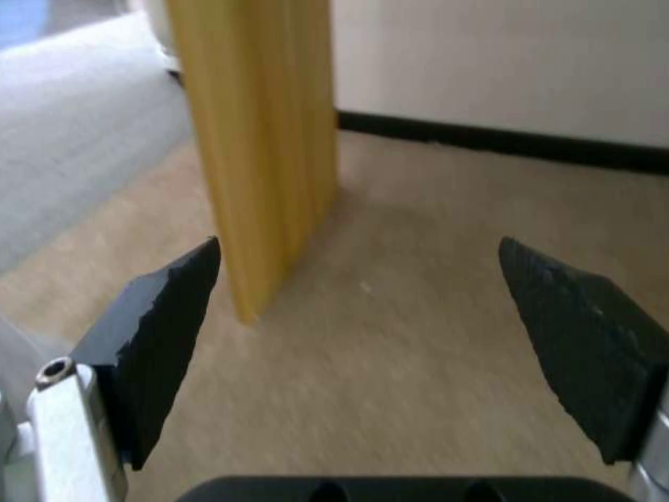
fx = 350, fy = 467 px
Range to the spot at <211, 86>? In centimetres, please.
41.2 centimetres.
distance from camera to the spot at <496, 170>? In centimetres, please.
84.7 centimetres.
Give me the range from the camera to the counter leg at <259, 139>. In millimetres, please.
519 millimetres.
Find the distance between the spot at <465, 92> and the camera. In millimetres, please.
874 millimetres.
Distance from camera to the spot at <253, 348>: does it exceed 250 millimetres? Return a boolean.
True
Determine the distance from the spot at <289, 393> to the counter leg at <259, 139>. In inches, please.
11.3 inches.
